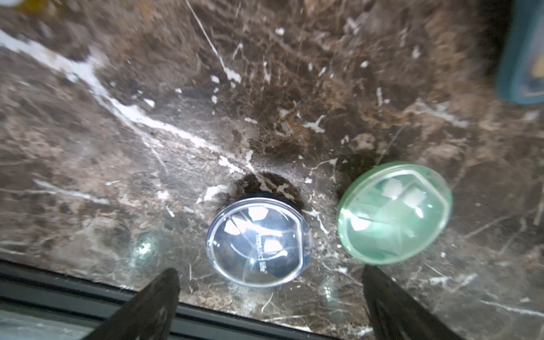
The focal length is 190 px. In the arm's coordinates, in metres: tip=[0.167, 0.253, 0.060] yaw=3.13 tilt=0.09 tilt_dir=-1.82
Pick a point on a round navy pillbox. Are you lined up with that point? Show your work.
Round navy pillbox: pixel (258, 241)
Going straight down, the gripper lands at: (271, 224)
Gap right in the picture ≈ -0.009 m
Gap up in the picture ≈ -0.013 m
Picture right, in the arm's axes = (cos(yaw), sin(yaw)) = (cos(3.13), sin(3.13)) = (-1.000, 0.012)
Picture up, in the arm's axes = (-sin(yaw), cos(yaw)) = (-0.012, -1.000)
Move = gap right × picture right + gap up × picture up = -0.009 × (-1.000, 0.012) + (-0.013) × (-0.012, -1.000) = (0.009, 0.013) m
Target = tip + move = (0.167, 0.253) + (0.009, 0.013) = (0.176, 0.266) m
Distance to move = √(0.009² + 0.013²) = 0.016 m
Lined up (within 0.02 m)? 0.016 < 0.02, so yes
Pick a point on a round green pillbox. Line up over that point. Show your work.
Round green pillbox: pixel (394, 212)
Going straight down, the gripper lands at: (271, 224)
Gap right in the picture ≈ 0.089 m
Gap up in the picture ≈ 0.005 m
Picture right, in the arm's axes = (cos(yaw), sin(yaw)) = (cos(3.13), sin(3.13)) = (-1.000, 0.012)
Picture up, in the arm's axes = (-sin(yaw), cos(yaw)) = (-0.012, -1.000)
Move = gap right × picture right + gap up × picture up = 0.089 × (-1.000, 0.012) + 0.005 × (-0.012, -1.000) = (-0.089, -0.004) m
Target = tip + move = (0.167, 0.253) + (-0.089, -0.004) = (0.078, 0.249) m
Distance to move = √((-0.089)² + (-0.004)²) = 0.089 m
Already lined up (within 0.02 m)? 0.089 ≥ 0.02, so no
